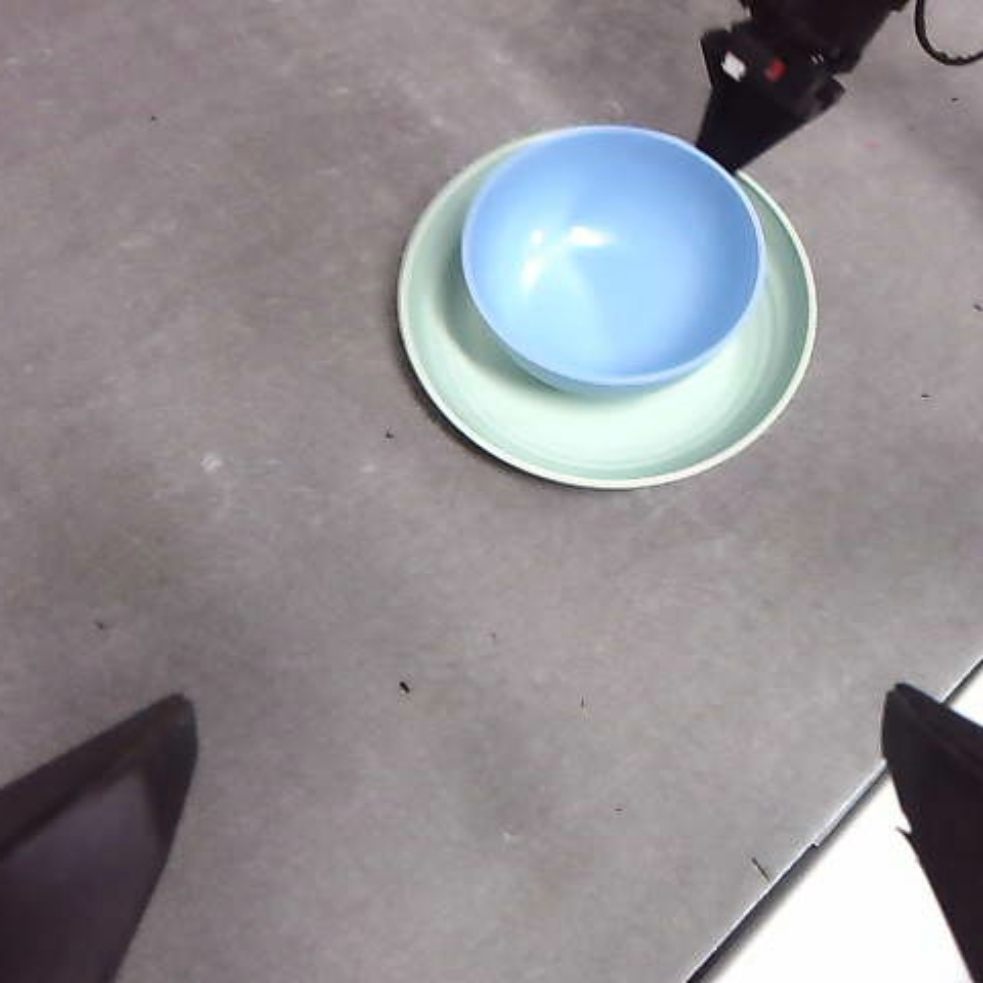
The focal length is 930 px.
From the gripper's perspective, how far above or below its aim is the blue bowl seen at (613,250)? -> up: 2.0 centimeters
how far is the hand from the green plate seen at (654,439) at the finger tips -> ~33.6 centimeters
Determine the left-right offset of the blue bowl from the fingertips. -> right: 3.5 centimeters
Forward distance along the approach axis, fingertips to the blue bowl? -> ~38.9 centimeters
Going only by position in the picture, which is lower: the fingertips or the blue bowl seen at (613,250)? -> the fingertips
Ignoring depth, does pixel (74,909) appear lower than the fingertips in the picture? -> yes
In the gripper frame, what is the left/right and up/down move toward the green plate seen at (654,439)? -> right: 5.2 centimeters, down: 6.2 centimeters
